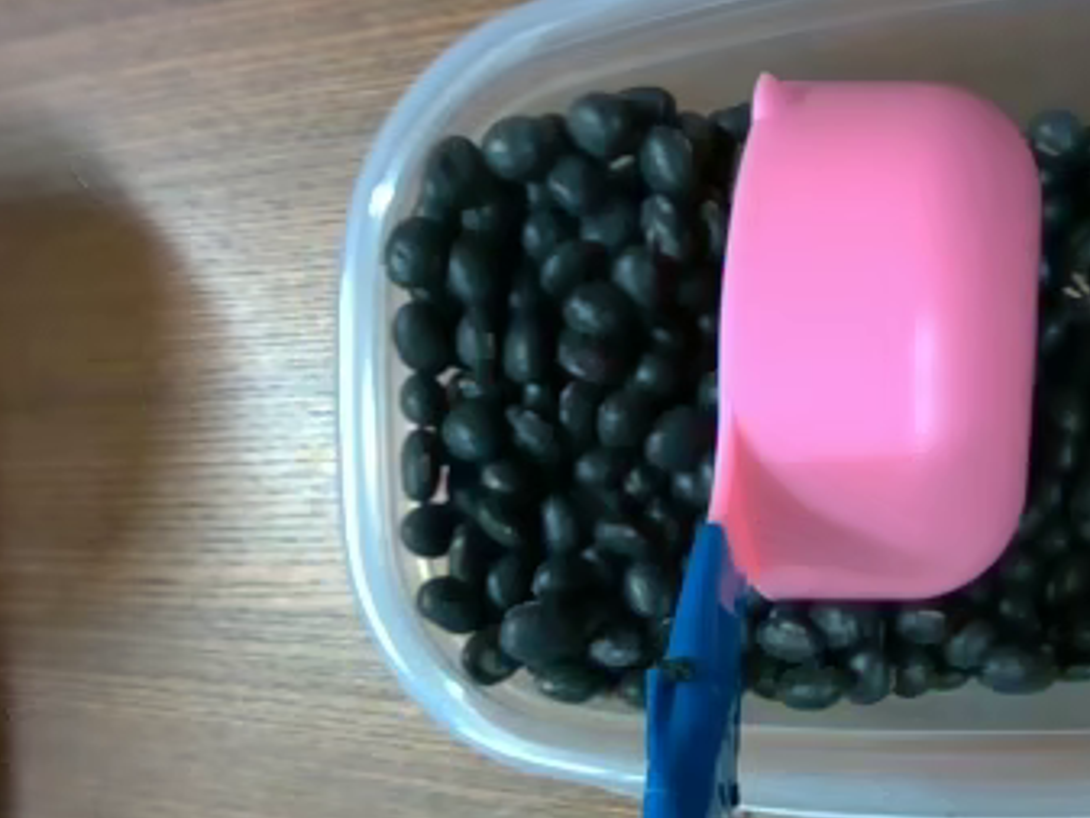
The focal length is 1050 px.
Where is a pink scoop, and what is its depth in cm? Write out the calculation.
Pixel: (884, 215)
Opposite edges: (723, 333), (1033, 351)
Span in the image = sqrt((1033 - 723)**2 + (351 - 333)**2) = 311 px
Real span ~ 3.9 cm
Depth = focal length * real span / span in the image = 1050 * 3.9 / 311 = 13.2 cm
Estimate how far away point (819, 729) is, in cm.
15.2
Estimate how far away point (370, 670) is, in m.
0.245
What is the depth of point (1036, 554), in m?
0.166
